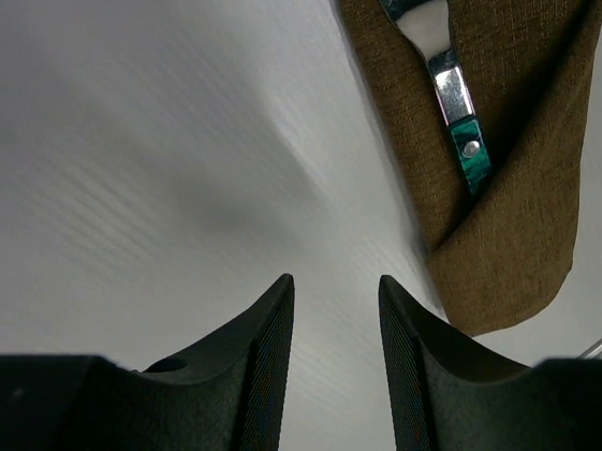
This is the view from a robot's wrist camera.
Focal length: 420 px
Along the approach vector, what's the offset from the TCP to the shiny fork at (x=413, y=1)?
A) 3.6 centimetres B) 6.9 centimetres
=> B) 6.9 centimetres
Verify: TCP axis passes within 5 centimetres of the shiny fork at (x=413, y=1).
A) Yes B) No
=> B) No
